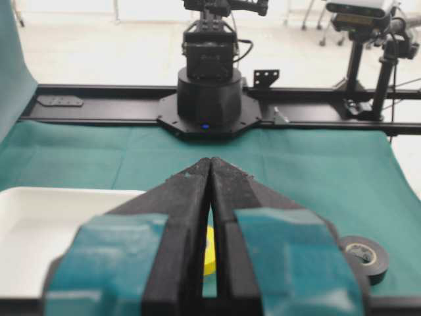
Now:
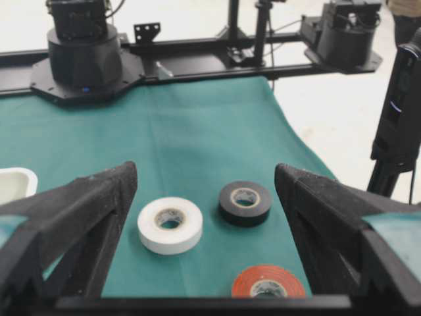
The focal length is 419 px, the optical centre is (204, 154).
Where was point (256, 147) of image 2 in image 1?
[372, 203]
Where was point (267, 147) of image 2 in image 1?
[384, 204]
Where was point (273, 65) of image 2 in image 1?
[392, 121]
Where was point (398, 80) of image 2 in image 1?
out of view
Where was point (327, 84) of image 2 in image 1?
out of view
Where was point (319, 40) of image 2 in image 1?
out of view
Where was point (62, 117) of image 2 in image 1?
[182, 150]
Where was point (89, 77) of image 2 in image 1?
[210, 115]
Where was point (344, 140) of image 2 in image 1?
out of view
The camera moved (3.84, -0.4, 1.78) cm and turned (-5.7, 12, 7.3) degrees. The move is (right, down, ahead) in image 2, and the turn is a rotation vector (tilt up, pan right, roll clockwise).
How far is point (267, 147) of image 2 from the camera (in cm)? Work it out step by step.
Same point in image 1: (384, 204)
Lens distortion: small
Without the rotation = (384, 204) rotated by (5.7, -12, -7.3) degrees = (289, 144)
Shift in x = 289 - 267 = 22 px
Pixels from centre = 289 - 204 = 85 px
Depth = (focal length × move right - pixels from centre × move ahead) / shift = (419 × 3.84 - 85 × 1.78) / 22 = (1608.96 - 151.3) / 22 = 1457.66 / 22 = 66.3 cm
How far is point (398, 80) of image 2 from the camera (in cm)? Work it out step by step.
Same point in image 1: out of view, so can't triangulate
Estimated depth ≈ 39.2 cm
